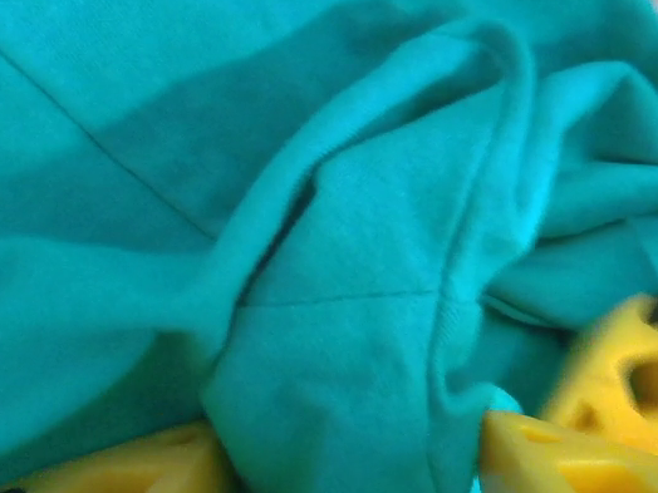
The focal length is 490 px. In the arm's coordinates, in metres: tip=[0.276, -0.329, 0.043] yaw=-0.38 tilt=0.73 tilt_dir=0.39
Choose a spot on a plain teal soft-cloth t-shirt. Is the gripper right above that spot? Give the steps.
Plain teal soft-cloth t-shirt: pixel (314, 203)
Going straight down, the gripper lands at: (357, 440)
Error right in the picture: about -0.013 m
Error up in the picture: about 0.043 m
Picture right, in the arm's axes = (cos(yaw), sin(yaw)) = (cos(-0.38), sin(-0.38)) = (0.929, -0.371)
Picture up, in the arm's axes = (-sin(yaw), cos(yaw)) = (0.371, 0.929)
Move = error right * picture right + error up * picture up = -0.013 * (0.929, -0.371) + 0.043 * (0.371, 0.929) = (0.004, 0.045) m
New position = tip + move = (0.276, -0.329) + (0.004, 0.045) = (0.280, -0.284) m
Distance to move = sqrt(0.004^2 + 0.045^2) = 0.045 m
Lined up (within 0.02 m)? 0.045 >= 0.02, so no
